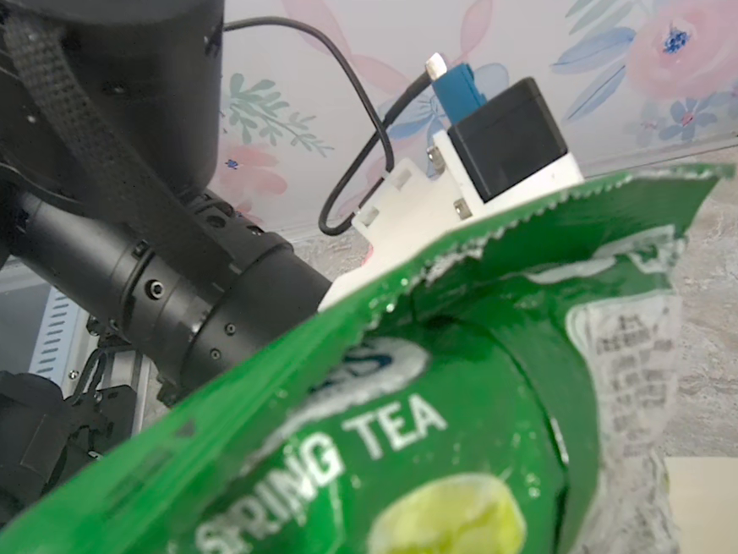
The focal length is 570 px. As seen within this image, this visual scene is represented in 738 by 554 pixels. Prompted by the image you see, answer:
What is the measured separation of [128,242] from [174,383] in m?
0.044

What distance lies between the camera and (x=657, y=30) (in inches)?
22.96

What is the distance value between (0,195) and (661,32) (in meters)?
0.611

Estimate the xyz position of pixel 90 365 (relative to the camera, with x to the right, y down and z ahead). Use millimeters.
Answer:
(-268, 86, 597)

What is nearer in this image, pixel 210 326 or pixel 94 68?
pixel 94 68

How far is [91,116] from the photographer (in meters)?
0.137

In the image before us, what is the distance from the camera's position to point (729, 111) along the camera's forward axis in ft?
2.143

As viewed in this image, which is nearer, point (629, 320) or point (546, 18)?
point (629, 320)

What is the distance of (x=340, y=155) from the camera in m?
0.661

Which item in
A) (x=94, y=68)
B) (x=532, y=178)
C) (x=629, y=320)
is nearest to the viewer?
(x=629, y=320)

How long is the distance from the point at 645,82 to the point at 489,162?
55.3 cm

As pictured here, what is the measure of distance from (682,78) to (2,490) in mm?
725

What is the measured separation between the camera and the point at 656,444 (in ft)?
0.269

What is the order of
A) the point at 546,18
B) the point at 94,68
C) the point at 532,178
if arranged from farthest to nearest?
the point at 546,18
the point at 532,178
the point at 94,68

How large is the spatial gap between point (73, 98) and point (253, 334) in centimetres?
7.4

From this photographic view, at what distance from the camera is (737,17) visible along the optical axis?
0.577 metres

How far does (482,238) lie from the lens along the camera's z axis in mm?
73

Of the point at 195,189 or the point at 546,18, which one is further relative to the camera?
the point at 546,18

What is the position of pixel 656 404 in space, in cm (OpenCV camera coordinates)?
(4.5, 1.9, 8.1)

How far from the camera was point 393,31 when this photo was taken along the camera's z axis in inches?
22.24

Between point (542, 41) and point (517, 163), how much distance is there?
47.0 centimetres

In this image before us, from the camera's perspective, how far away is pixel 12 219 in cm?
19.6

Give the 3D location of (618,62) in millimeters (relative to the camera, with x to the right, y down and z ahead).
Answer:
(269, -214, 605)
